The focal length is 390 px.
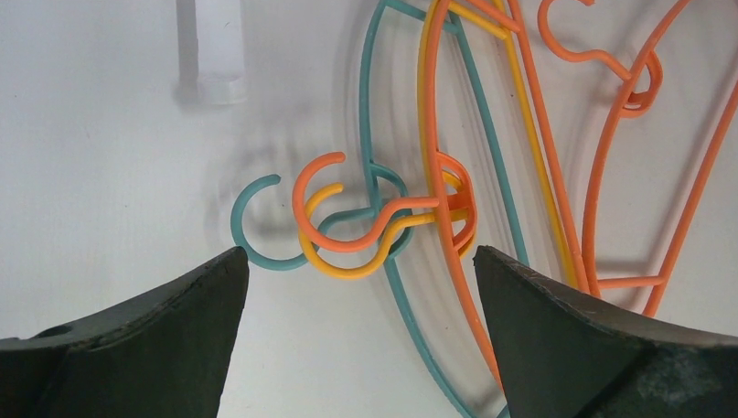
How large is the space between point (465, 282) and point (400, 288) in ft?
0.137

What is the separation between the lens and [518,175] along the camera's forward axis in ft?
0.956

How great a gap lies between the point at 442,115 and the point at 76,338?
264 mm

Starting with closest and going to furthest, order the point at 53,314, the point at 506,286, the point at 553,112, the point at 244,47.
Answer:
the point at 506,286 < the point at 53,314 < the point at 244,47 < the point at 553,112

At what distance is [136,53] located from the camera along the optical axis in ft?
0.888

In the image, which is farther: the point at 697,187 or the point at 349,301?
the point at 697,187

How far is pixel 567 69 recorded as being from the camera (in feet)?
1.030

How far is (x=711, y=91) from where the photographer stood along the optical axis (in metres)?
0.329

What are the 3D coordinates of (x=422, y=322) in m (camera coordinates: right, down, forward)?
(0.036, 0.076, 0.264)

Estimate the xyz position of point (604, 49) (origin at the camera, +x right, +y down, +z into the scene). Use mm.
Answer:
(194, -131, 322)

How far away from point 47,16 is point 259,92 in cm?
15.3

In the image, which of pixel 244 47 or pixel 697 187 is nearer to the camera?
pixel 244 47

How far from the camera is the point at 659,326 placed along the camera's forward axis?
0.248 ft

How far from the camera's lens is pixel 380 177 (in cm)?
27.5

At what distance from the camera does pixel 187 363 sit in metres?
0.098

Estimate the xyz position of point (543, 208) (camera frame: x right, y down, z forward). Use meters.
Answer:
(0.128, -0.001, 0.289)

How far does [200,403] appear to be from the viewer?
10.5 cm

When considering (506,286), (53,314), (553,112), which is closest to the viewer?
(506,286)

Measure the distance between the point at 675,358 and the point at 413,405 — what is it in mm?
228

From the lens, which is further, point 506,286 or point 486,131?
point 486,131

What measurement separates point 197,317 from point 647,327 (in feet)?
0.334

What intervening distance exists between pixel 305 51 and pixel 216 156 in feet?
0.332

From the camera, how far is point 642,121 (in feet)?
1.034
